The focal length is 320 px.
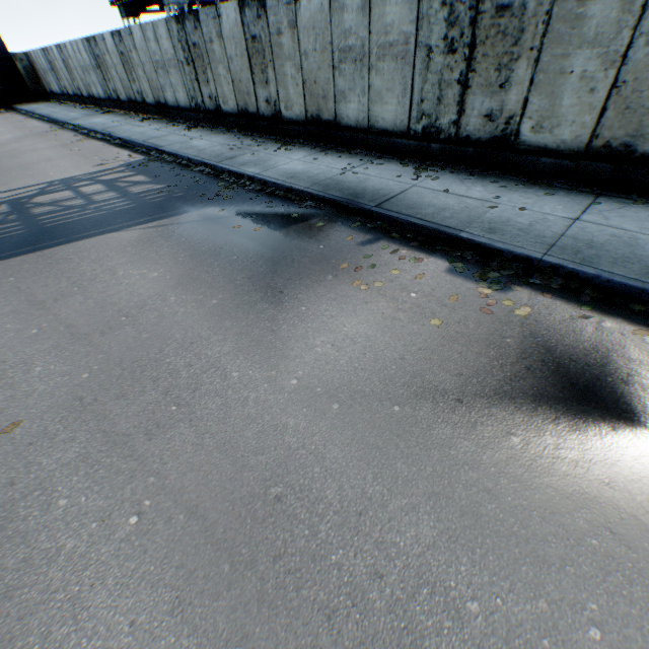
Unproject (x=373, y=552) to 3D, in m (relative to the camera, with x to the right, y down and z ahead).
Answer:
(0.34, 1.56, 2.22)

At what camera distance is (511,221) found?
524cm

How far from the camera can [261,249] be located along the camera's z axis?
18.3 ft

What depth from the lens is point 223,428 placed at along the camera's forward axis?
9.93 feet

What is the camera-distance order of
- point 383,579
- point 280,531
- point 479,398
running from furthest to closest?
point 479,398
point 280,531
point 383,579

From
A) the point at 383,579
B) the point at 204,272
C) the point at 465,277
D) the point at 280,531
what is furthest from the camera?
the point at 204,272

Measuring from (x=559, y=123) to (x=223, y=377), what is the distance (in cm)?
714

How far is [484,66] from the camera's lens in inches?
243

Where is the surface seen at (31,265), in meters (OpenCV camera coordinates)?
(-5.24, -1.06, 5.81)

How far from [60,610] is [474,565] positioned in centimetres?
271

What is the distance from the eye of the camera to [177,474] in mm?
2732

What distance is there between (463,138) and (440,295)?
4.84 m

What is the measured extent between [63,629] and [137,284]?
4.14 m

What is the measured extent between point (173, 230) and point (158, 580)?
5.90m

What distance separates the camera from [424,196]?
20.7 ft

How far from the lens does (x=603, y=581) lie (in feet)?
6.61

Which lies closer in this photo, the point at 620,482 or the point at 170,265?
the point at 620,482

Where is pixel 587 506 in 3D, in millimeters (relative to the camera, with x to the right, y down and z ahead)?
(1886, 1305, 2326)

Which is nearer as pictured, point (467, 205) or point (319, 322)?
point (319, 322)

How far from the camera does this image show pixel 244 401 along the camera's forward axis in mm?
3242

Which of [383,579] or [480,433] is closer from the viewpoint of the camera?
[383,579]

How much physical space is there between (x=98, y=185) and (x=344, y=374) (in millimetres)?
9880

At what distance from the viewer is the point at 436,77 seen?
6.82 meters
